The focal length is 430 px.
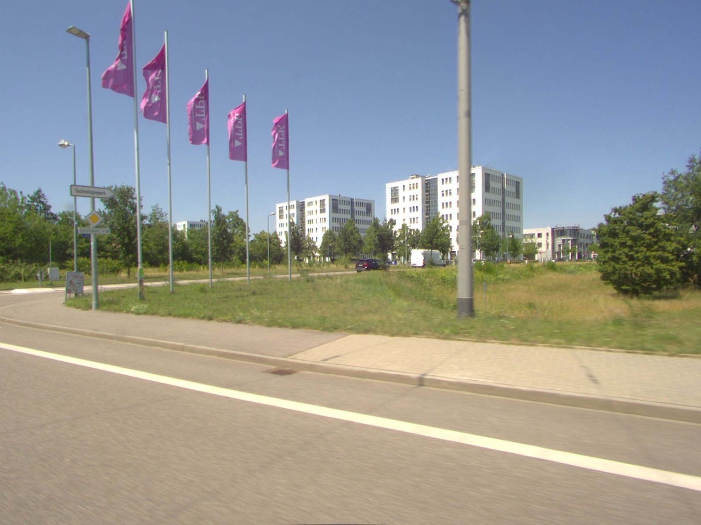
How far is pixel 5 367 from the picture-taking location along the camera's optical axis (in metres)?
6.55

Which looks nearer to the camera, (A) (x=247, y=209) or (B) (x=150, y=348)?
(B) (x=150, y=348)

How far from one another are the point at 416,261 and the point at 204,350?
1936 inches

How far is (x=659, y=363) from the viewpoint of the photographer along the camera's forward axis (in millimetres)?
6174

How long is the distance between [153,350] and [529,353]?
22.3ft

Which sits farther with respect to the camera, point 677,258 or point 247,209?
point 677,258

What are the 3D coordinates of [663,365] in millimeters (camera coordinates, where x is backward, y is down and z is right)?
(-6065, 1374, 4317)

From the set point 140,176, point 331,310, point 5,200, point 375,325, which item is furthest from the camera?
point 5,200

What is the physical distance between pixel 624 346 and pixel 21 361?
9822 mm

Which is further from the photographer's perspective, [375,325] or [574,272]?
[574,272]

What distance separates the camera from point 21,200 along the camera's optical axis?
1543 inches

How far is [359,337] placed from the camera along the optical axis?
8827 mm

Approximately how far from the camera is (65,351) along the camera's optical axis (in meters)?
7.91

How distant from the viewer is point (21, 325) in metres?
11.3

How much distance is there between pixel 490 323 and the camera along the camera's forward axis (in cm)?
936

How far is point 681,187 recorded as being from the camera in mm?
42390

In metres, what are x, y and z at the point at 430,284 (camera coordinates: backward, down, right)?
(-39.27, 1.93, 7.20)

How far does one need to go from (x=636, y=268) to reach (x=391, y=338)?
35.5m

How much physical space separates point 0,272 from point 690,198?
6052cm

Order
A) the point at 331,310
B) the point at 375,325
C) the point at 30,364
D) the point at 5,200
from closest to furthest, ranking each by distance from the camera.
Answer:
1. the point at 30,364
2. the point at 375,325
3. the point at 331,310
4. the point at 5,200

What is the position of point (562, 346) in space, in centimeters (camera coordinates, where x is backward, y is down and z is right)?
(-732, 135, 355)

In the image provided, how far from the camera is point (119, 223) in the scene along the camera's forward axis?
124ft

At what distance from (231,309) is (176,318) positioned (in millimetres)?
1882
